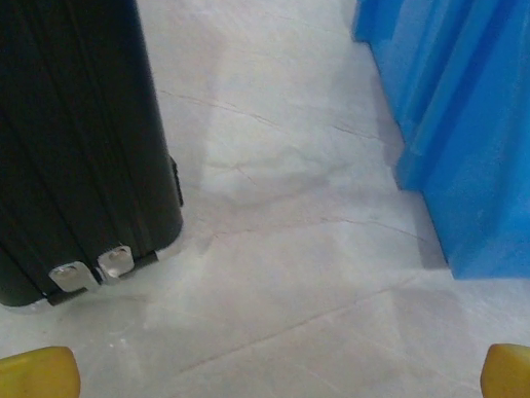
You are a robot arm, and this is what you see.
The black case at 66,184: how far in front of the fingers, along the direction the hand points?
35 mm
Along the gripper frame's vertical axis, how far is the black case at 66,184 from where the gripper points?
32 mm up
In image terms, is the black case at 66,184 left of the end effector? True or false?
true
